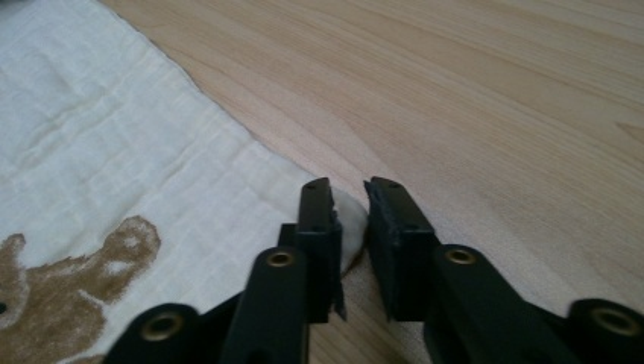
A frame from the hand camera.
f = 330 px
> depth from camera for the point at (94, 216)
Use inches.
Approx. 5.1 inches.
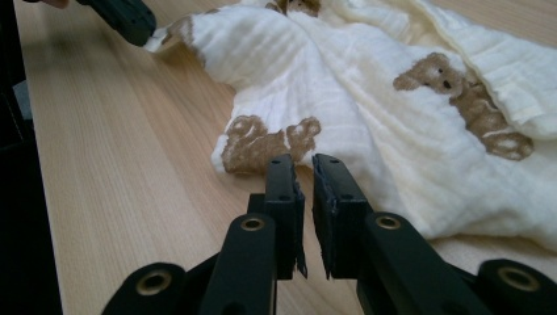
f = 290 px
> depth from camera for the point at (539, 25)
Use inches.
Approx. 7.1 inches.
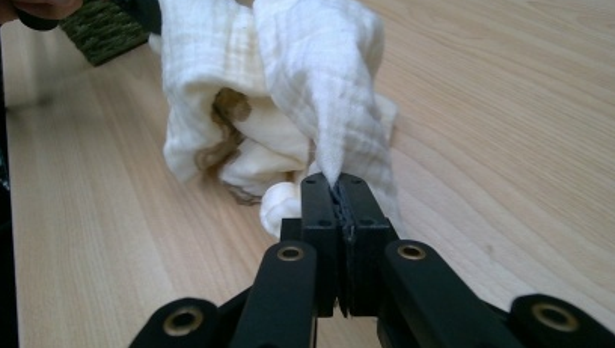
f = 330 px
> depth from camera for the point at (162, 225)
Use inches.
Approx. 7.7 inches.
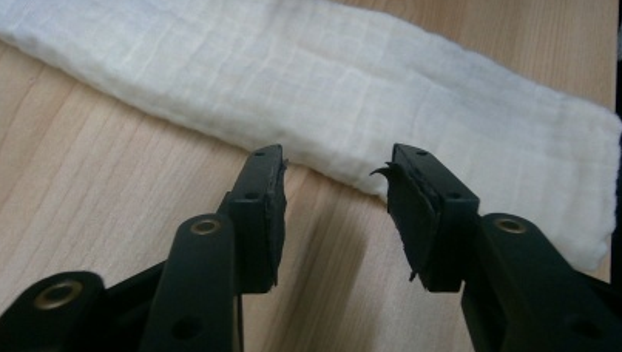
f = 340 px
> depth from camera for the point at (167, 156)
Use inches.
Approx. 4.8 inches.
